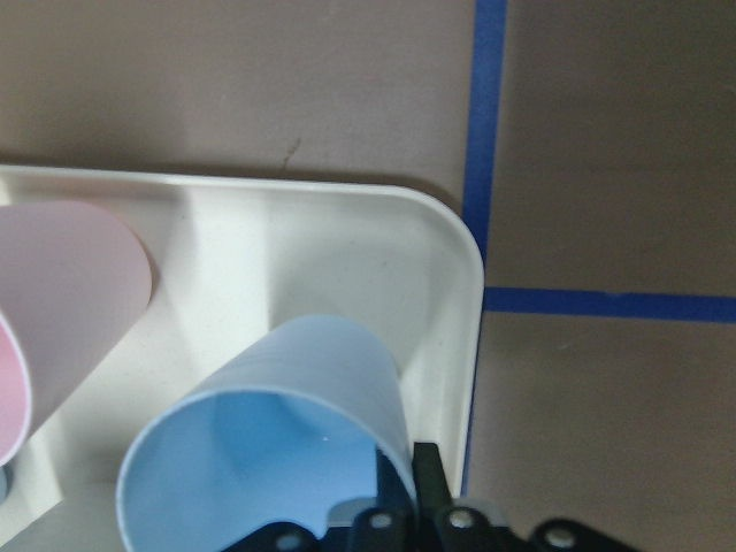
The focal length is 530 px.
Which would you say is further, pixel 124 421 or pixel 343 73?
pixel 124 421

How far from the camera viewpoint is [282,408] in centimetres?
20.8

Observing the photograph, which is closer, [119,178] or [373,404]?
[373,404]

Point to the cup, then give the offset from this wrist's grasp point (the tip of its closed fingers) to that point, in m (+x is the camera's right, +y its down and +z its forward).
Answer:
(276,437), offset (-0.048, 0.002, 0.039)

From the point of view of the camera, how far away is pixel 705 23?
167 millimetres

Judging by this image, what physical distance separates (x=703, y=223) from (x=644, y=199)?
0.074 feet

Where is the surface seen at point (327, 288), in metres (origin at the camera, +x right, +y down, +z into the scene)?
(-0.018, 0.005, 0.211)

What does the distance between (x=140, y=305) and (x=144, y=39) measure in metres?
0.10

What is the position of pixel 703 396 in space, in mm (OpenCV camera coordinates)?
(129, 47, 206)

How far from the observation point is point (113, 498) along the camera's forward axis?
0.795 feet

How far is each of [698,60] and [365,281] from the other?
0.14 metres

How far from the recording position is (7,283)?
14.0cm

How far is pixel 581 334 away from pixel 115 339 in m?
0.17

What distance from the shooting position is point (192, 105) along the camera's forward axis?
19.7 centimetres

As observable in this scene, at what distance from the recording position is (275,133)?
0.20m

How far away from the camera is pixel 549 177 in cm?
18.9

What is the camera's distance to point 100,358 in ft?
0.60

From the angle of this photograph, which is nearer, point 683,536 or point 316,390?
point 316,390
